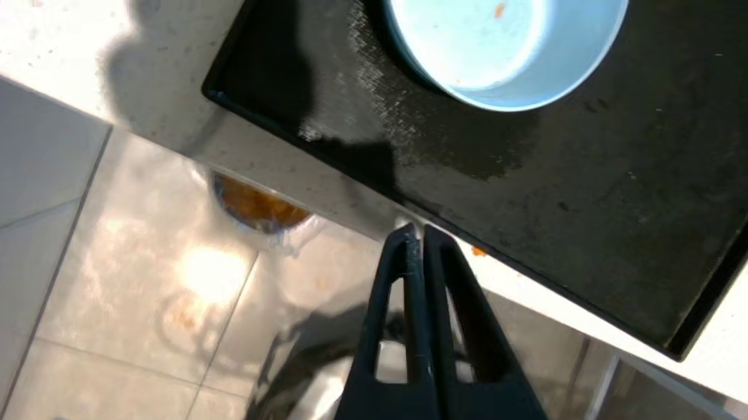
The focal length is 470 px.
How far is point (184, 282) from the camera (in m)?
1.062
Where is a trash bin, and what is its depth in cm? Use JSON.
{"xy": [257, 208], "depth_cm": 80.7}
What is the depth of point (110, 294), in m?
1.029
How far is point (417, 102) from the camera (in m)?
0.256
